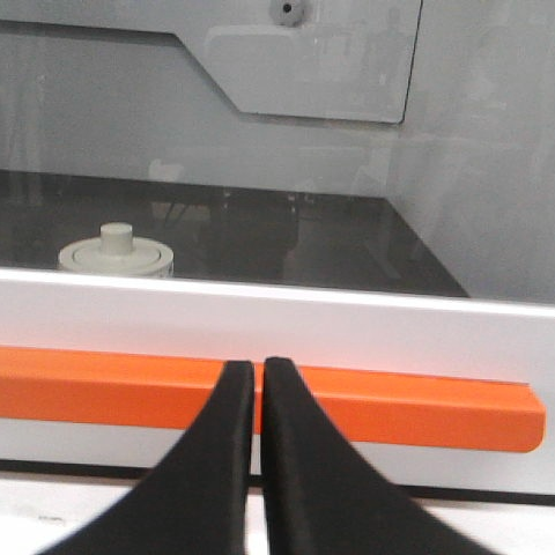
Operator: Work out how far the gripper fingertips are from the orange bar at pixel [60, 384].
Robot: Approx. 0.160 m.
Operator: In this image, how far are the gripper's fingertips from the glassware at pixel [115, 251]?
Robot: Approx. 0.296 m.
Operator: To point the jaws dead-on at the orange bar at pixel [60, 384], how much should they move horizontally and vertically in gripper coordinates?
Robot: Left: 0.088 m / down: 0.070 m.
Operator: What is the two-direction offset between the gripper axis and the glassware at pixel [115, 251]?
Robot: Left: 0.099 m / down: 0.066 m.
